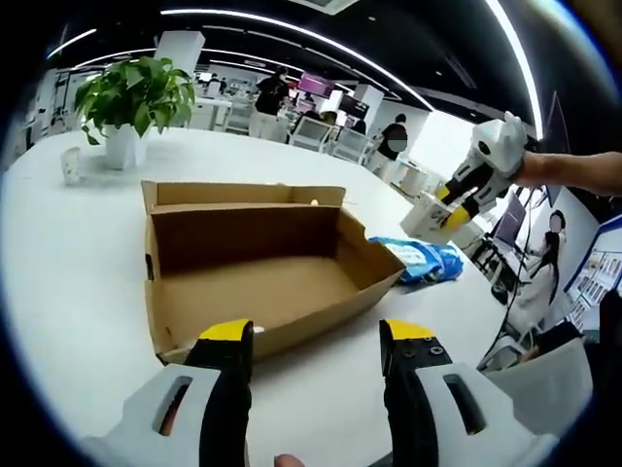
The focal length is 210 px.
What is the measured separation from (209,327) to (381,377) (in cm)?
21.4

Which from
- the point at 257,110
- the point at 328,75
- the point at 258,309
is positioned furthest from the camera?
the point at 328,75

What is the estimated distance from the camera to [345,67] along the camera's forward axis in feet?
14.337

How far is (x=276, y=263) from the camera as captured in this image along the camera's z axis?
12.10 inches

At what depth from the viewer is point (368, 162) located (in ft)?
11.610

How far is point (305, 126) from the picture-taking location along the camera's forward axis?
246.4 cm

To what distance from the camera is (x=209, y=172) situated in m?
0.470

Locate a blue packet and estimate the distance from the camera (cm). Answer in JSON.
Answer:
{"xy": [425, 261], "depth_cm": 40.3}

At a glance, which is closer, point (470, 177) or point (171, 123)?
point (470, 177)

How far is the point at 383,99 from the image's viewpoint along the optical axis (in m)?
5.694

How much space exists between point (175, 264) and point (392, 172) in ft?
14.333

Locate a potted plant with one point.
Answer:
(136, 92)

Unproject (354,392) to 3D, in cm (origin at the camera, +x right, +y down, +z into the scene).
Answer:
(4.0, 18.2, 17.7)

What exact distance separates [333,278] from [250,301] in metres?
0.142

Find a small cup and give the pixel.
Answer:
(69, 162)

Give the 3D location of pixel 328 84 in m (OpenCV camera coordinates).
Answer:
(0.153, -2.459, 2.776)

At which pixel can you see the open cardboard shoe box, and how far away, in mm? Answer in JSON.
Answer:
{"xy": [258, 277], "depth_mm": 270}

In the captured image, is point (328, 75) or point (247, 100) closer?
point (247, 100)

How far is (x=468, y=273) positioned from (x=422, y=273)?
358 mm

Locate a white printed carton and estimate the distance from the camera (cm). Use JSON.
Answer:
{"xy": [431, 217], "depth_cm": 25.6}

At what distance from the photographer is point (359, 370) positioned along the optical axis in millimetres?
205

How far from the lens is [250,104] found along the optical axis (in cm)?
248.2
